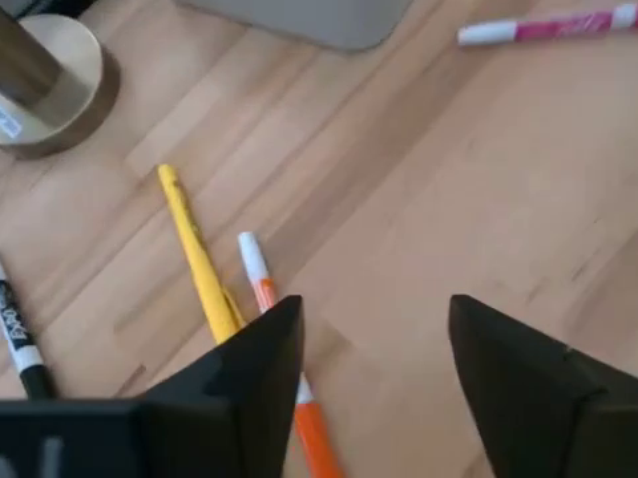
Q1. How far from the camera would you say the spot at (484, 85) is? Use cm. Number only.
A1. 23.2

Q2. The spot at (529, 149) is how far from the camera? Use cm. Number only.
A2. 21.3

Q3. What distance separates the spot at (133, 372) from the camera? Use cm. Number only.
A3. 22.0

Q4. What's the z-distance of the spot at (241, 110) from the camera? Use cm. Number only.
A4. 26.4

Q5. At what distance from the camera does the spot at (359, 53) appear? Use cm. Number only.
A5. 25.8

Q6. Can you see whether the spot at (79, 246) or the spot at (435, 401) is farther from the camera?
A6. spot at (79, 246)

Q7. What distance is there between the spot at (484, 85) and the spot at (435, 401)? Use cm. Number only.
A7. 16.7

